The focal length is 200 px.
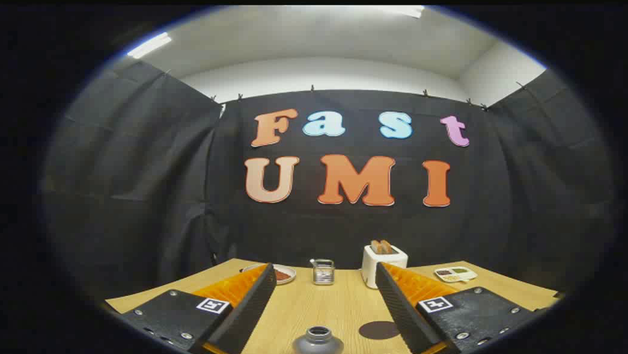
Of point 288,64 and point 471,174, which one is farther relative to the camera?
point 288,64

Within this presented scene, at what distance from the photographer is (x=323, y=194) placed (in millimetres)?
812

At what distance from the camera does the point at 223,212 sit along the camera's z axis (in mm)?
859

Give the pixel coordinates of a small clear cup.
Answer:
(323, 271)

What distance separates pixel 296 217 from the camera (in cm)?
80.9

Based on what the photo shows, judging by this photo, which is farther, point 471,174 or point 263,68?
point 263,68

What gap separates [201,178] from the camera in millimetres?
883

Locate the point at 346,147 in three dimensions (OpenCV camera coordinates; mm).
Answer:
(139, -150, 841)

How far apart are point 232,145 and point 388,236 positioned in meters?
0.87

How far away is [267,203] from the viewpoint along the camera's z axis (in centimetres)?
84.3

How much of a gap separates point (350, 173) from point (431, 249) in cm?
52.2

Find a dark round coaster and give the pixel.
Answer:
[379,330]

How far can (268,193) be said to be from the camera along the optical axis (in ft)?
2.80

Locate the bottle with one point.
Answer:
(318, 346)

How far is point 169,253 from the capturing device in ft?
2.06

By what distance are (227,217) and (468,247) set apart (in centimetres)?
116.1

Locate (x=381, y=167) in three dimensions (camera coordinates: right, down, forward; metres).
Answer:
(0.282, -0.049, 0.796)

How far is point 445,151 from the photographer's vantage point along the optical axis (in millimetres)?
768

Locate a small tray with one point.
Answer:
[455, 273]

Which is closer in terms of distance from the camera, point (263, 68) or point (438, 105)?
point (438, 105)

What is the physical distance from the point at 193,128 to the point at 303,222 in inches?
30.32

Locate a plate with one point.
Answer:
[282, 273]

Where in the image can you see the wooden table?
[303,310]
